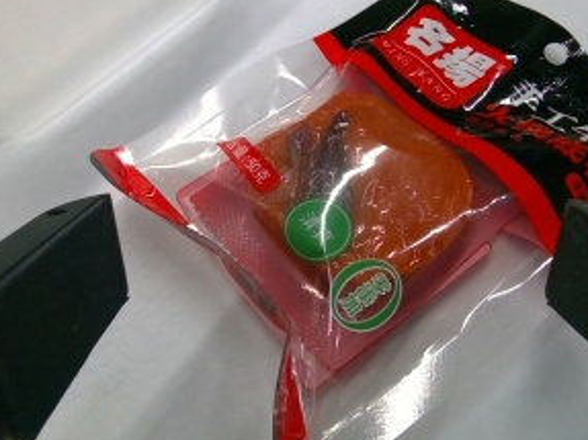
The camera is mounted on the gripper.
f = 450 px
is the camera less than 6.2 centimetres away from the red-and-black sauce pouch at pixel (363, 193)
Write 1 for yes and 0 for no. 0
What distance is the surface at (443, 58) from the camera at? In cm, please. approx. 15.1 centimetres
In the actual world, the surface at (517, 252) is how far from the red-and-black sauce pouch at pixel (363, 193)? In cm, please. approx. 5.0 centimetres
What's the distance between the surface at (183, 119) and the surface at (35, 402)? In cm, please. approx. 10.8 centimetres
